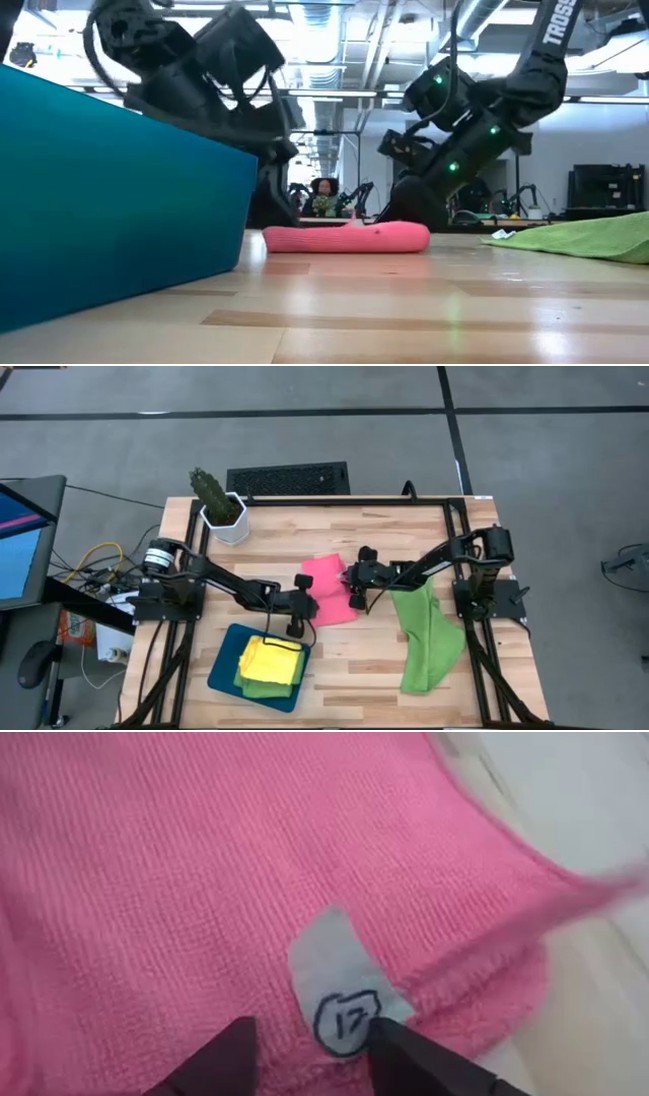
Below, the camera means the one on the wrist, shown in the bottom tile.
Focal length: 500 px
Question: By how much should the gripper move forward to bring its tips level with the small tag at (x=340, y=991)?
Answer: Around 0.9cm forward.

Question: I'm trying to aim at the small tag at (x=340, y=991) — tell me the sideways and up/down shift.
Answer: Shift it 0.7cm right and 0.6cm up.

